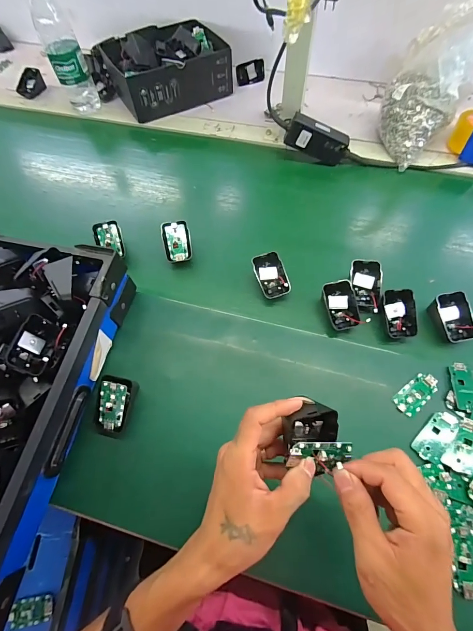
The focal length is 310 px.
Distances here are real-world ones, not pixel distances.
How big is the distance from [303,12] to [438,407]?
1.411ft

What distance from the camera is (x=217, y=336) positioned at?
1.523 feet

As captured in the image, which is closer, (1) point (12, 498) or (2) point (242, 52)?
(1) point (12, 498)

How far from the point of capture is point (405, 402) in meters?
0.408

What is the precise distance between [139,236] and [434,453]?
0.544 metres

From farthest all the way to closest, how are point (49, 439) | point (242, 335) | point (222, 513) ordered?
point (242, 335) → point (49, 439) → point (222, 513)

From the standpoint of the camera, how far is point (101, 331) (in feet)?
1.376

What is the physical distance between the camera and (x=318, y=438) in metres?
0.277

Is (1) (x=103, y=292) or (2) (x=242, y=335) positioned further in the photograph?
(2) (x=242, y=335)

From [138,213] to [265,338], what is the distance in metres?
0.340

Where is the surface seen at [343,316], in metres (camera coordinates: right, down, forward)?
(0.157, 0.001, 0.457)

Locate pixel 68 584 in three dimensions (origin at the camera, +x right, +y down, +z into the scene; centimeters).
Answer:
(-21.4, 34.1, 39.7)

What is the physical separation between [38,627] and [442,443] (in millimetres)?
605

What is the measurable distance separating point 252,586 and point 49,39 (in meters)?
0.993

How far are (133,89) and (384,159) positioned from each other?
52.4 cm

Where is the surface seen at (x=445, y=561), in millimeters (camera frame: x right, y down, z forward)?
(138, 163, 207)

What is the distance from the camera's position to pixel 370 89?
749 millimetres

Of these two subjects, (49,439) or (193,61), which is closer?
(49,439)

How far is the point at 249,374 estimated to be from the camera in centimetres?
45.0

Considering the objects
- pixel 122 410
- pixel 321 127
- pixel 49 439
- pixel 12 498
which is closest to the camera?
pixel 12 498

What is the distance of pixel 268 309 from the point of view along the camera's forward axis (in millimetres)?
487

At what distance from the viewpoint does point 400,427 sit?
0.399 meters

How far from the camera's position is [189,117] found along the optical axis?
704 millimetres
